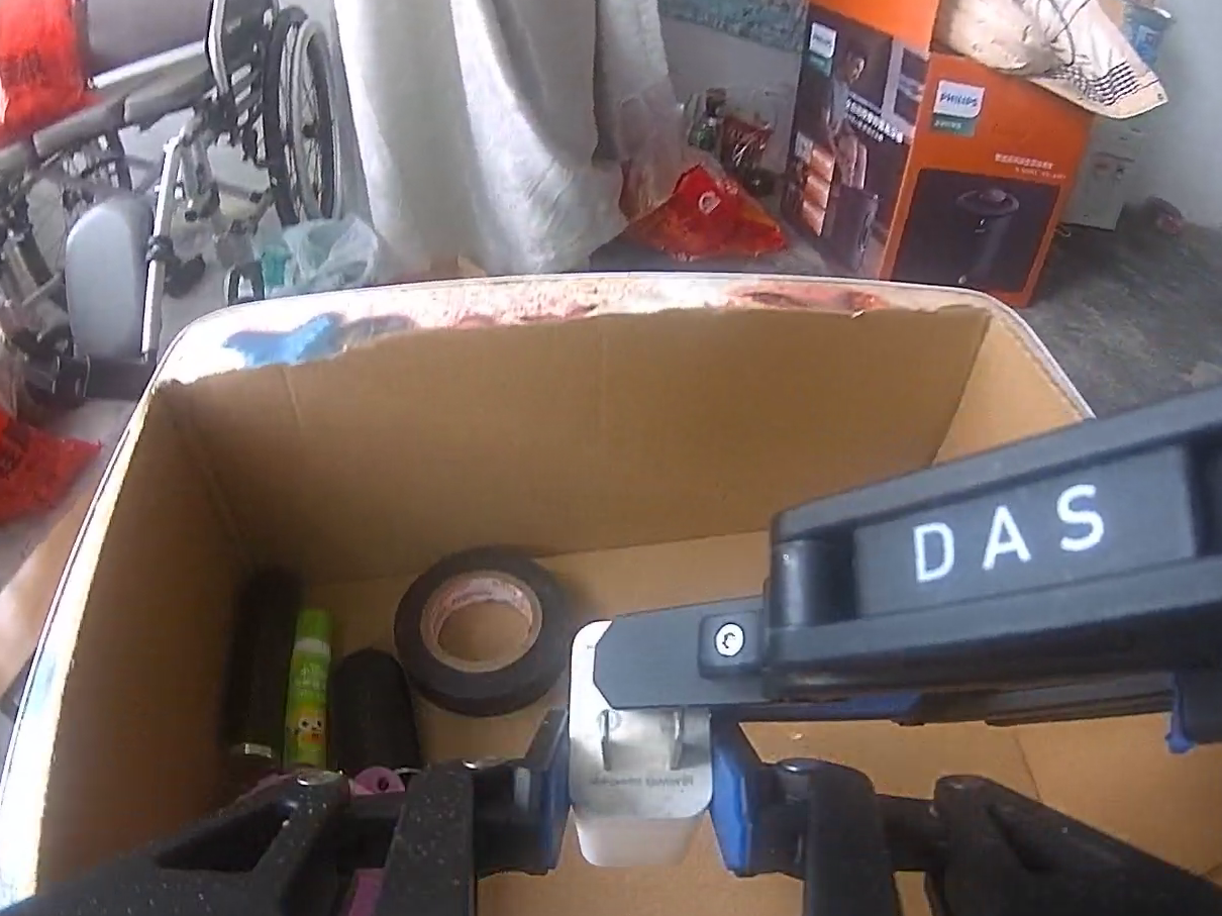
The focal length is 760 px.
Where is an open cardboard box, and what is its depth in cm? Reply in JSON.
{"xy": [592, 430], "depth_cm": 27.4}
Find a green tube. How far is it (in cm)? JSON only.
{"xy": [311, 688], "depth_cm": 25.4}
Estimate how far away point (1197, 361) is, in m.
1.39
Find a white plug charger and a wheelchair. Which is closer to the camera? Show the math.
White plug charger: at (637, 774), depth ~ 11.7 cm
Wheelchair: at (208, 97), depth ~ 85.1 cm
Compare the depths: 11.7 < 85.1
Closer: white plug charger
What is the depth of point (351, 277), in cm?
111.6
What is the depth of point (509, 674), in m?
0.26
